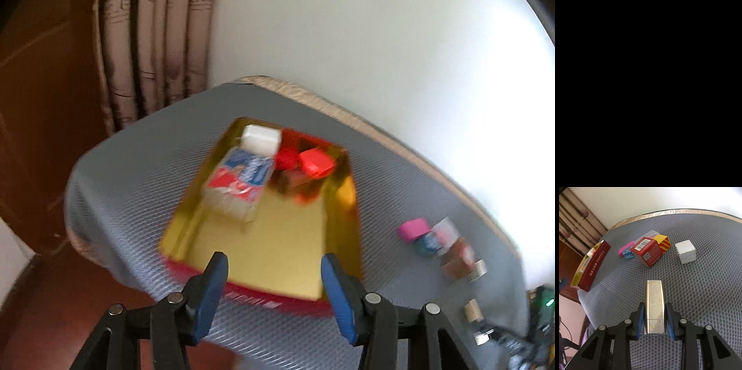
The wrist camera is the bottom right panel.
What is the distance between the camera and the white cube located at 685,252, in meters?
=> 0.141 meters
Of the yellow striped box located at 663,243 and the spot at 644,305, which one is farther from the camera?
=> the yellow striped box located at 663,243
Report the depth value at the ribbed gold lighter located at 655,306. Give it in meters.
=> 0.106 meters
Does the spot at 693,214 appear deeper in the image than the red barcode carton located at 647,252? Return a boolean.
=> true
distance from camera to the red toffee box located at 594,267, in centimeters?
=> 29.4 centimeters
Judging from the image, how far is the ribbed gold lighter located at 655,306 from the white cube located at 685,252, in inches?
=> 4.2 inches
